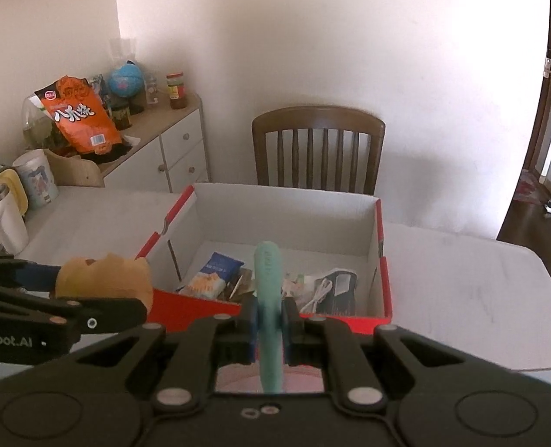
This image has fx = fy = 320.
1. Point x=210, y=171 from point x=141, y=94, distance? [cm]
44.8 cm
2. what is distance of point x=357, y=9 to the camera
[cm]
86.0 cm
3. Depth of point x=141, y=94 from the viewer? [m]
1.148 m
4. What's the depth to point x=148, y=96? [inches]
45.9 in
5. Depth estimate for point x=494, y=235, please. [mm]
1199 mm
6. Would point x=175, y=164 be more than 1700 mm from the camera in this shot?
no
